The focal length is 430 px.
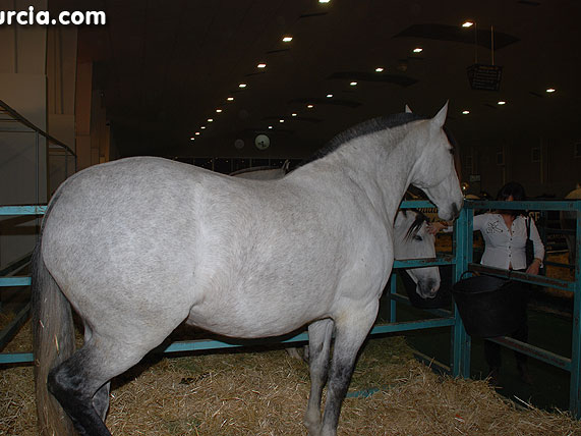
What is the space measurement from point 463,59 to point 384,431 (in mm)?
11374

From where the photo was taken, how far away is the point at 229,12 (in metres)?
8.32

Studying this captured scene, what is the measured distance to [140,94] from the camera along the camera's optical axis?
1610 centimetres

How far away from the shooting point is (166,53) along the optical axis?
11.0 m

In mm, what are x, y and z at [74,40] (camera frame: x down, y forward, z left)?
(-3804, 9072, 4623)

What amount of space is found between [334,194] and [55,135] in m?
8.17

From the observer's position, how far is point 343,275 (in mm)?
2289

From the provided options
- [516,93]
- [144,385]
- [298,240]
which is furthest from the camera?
[516,93]

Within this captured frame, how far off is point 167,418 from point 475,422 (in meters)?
2.10

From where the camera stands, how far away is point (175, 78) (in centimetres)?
1358

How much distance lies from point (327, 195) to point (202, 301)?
35.0 inches

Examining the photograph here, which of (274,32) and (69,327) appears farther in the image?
(274,32)

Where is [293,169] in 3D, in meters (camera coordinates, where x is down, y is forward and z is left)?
(-0.29, 2.56, -0.02)

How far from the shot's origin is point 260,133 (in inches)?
1019

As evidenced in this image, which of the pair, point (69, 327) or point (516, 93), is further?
point (516, 93)

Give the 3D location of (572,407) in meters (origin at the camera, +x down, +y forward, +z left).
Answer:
(1.23, 2.78, -1.82)

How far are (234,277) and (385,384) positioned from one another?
7.61 feet

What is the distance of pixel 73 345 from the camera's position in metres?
2.23

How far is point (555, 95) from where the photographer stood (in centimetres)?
1501

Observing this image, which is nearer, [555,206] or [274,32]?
[555,206]

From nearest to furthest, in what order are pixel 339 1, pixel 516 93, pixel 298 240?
1. pixel 298 240
2. pixel 339 1
3. pixel 516 93

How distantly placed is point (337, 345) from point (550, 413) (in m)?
1.82

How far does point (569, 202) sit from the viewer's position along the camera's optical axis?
2727 millimetres
